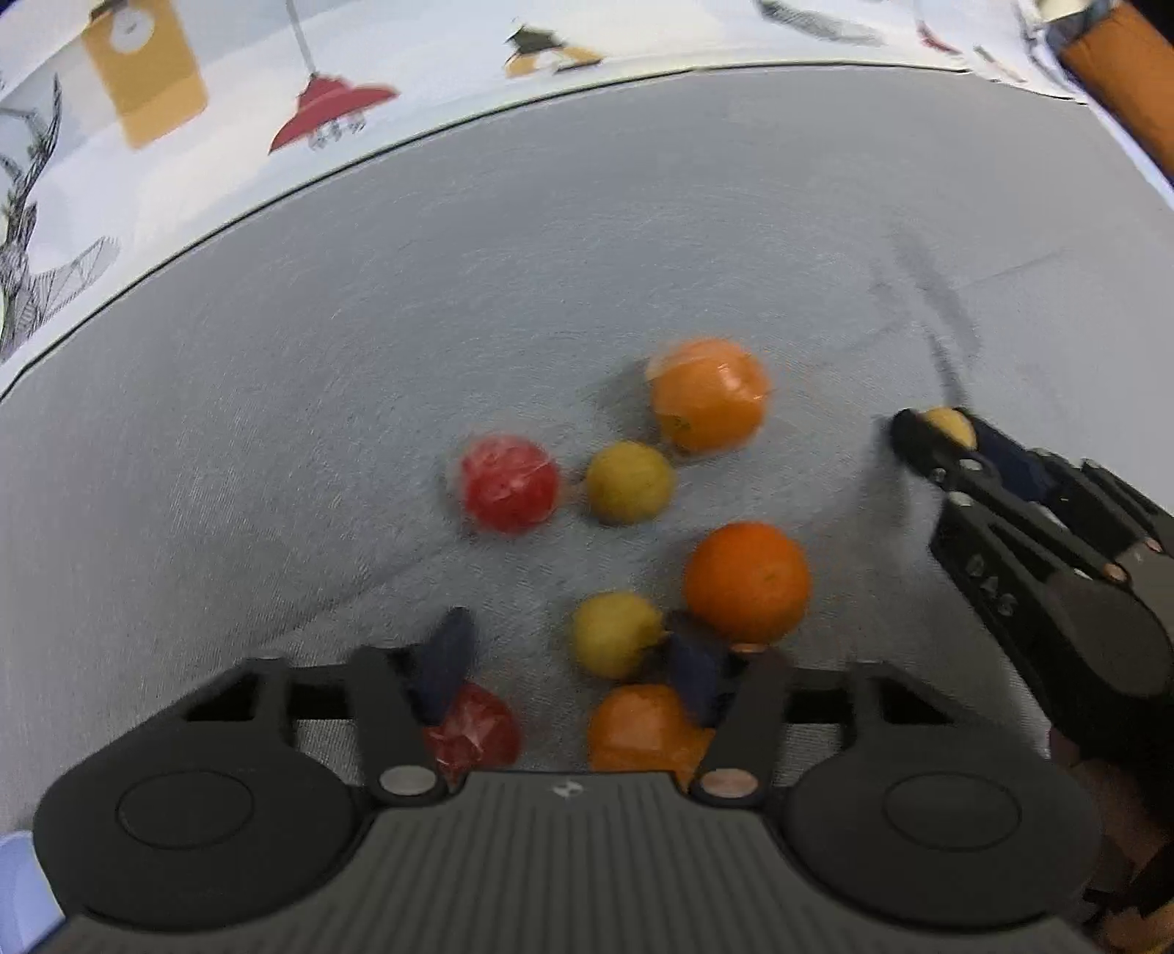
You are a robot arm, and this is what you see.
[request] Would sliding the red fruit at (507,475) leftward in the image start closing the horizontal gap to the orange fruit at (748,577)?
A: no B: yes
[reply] A
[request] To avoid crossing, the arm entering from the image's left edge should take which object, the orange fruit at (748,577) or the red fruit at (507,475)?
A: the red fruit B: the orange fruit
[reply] A
